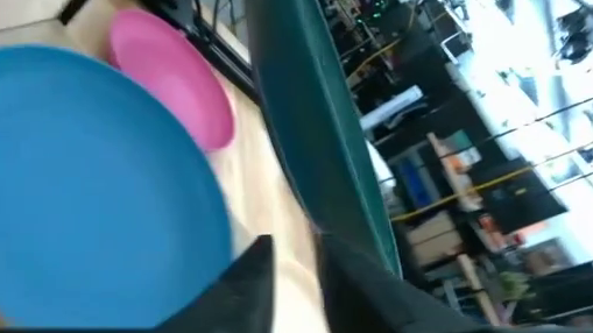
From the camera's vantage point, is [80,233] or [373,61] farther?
[373,61]

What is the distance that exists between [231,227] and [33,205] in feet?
0.423

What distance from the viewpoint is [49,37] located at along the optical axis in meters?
0.308

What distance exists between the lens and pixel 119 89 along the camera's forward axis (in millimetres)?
260

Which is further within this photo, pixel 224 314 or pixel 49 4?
pixel 49 4

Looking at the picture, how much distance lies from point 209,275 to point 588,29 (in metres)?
4.763

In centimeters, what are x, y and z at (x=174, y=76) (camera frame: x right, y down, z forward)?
(-15.8, -11.6, 48.0)

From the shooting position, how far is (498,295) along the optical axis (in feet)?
8.804

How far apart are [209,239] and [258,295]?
8.16 inches

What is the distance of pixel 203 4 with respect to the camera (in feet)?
2.020

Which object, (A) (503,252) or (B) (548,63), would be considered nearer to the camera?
(A) (503,252)

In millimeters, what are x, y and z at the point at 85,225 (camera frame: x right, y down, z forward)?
(-121, 34, 206)

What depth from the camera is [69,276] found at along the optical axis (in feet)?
0.586

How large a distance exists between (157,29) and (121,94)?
0.260m

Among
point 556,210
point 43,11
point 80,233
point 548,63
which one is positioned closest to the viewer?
point 80,233

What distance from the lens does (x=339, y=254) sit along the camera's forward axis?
0.090 meters

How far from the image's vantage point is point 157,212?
25.6cm

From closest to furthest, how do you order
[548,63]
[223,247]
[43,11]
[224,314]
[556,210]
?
[224,314]
[223,247]
[43,11]
[556,210]
[548,63]

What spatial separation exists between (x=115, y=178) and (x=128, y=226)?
3.4 centimetres

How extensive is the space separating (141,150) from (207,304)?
0.229m

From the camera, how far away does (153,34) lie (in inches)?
18.60

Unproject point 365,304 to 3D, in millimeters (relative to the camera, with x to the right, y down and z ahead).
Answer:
(13, 26, 70)

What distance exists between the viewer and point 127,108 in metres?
0.265
